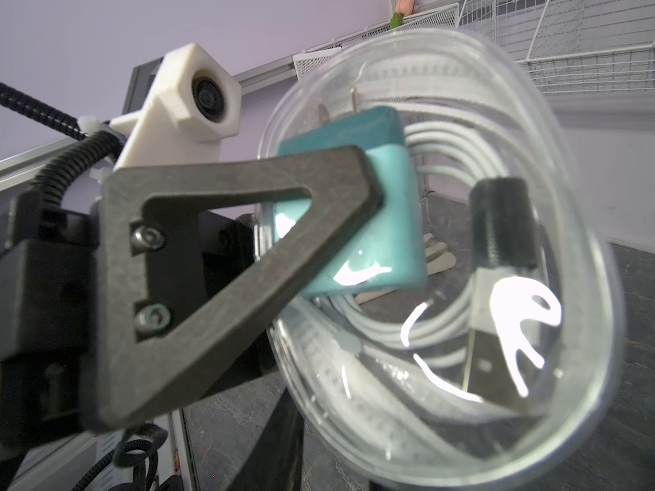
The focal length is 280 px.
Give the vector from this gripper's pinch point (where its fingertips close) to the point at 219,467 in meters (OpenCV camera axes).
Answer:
(-0.150, 0.234, 0.290)

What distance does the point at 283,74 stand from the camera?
0.488 m

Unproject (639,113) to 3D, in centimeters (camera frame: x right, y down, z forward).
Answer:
(44.7, -17.6, 38.1)

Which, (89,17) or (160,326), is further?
(89,17)

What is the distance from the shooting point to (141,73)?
11.8 centimetres

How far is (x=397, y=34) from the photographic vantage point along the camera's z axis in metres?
0.081

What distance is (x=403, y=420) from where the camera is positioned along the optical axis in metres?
0.073

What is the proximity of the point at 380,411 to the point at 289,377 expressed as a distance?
29 mm

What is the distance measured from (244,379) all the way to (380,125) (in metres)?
0.100

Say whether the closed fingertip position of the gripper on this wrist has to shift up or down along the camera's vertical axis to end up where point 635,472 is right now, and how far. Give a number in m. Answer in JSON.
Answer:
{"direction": "down", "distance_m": 0.157}

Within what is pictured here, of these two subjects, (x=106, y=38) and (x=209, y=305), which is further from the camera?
(x=106, y=38)

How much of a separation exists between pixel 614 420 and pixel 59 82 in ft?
2.521

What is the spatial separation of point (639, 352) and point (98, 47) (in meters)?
0.791

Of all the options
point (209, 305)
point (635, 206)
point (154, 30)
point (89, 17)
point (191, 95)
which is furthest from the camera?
point (635, 206)

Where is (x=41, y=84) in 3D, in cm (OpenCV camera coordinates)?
(-36.7, -19.4, 35.3)

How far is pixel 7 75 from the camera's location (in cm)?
33.6

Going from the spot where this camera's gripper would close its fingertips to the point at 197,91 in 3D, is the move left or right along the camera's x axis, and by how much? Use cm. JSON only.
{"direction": "left", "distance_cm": 5.6}

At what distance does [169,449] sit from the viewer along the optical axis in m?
0.423

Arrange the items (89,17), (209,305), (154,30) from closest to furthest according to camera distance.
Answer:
1. (209,305)
2. (89,17)
3. (154,30)

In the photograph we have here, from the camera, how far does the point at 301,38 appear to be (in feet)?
1.630

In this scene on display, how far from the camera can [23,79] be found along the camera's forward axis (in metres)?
0.344

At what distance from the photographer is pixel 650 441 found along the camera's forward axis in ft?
0.918

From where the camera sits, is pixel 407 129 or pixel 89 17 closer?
pixel 407 129

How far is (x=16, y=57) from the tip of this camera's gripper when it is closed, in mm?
518

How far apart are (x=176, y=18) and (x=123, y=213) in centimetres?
47.4

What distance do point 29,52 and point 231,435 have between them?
0.538 meters

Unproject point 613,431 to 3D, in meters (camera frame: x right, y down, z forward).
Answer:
(0.305, 0.185, 0.293)
